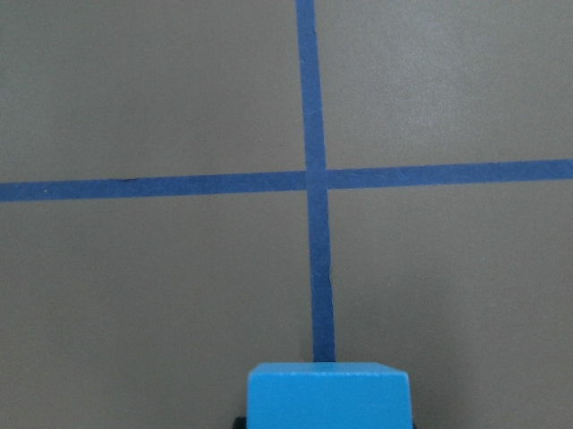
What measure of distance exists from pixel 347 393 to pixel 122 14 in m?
0.222

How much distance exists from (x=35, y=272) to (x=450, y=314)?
0.196 metres

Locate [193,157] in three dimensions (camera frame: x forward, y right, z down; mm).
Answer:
(207, -47, -28)

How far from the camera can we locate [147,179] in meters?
0.206

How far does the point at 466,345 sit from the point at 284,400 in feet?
0.325

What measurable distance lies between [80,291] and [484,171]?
0.201m

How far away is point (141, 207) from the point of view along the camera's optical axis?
0.203 meters

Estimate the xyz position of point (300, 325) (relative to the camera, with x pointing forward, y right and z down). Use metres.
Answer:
(0.187, 0.006, 0.051)

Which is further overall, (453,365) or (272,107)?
(272,107)

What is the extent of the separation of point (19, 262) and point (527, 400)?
241 mm

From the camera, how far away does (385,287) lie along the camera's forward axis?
0.620 ft

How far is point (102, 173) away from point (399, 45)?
0.544 ft

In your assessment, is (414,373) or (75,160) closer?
(414,373)

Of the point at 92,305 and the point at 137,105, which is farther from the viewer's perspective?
the point at 137,105

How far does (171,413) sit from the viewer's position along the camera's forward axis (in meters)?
0.182

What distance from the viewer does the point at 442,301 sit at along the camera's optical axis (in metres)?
0.186

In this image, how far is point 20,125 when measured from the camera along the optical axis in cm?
21.6

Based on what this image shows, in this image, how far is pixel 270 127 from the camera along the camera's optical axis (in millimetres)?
208

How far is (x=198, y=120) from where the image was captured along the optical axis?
8.32 inches

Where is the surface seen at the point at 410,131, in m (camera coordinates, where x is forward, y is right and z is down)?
(0.204, 0.061, -0.040)

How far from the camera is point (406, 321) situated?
18.5cm
